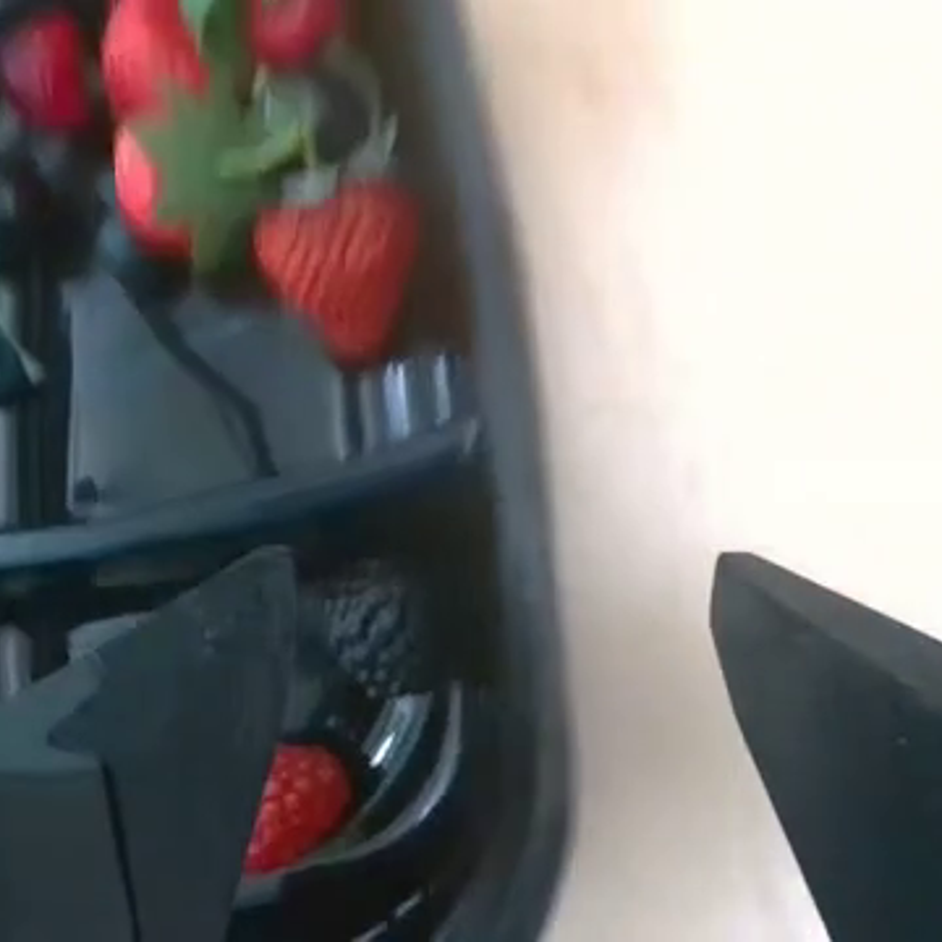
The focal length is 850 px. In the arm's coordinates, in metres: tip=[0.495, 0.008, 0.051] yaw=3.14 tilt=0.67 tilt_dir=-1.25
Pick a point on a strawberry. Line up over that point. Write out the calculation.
Strawberry: at (310, 794)
Going straight down, the gripper lands at: (529, 626)
Gap right in the picture ≈ -0.044 m
Gap up in the picture ≈ -0.027 m
Picture right, in the arm's axes = (cos(yaw), sin(yaw)) = (cos(3.14), sin(3.14)) = (-1.000, 0.002)
Picture up, in the arm's axes = (-sin(yaw), cos(yaw)) = (-0.002, -1.000)
Move = gap right · picture right + gap up · picture up = -0.044 · (-1.000, 0.002) + (-0.027) · (-0.002, -1.000) = (0.044, 0.027) m
New position = tip + move = (0.495, 0.008) + (0.044, 0.027) = (0.539, 0.035) m
Length of the move = √(0.044² + 0.027²) = 0.052 m
Lined up before the move (within 0.02 m)? 0.052 ≥ 0.02, so no
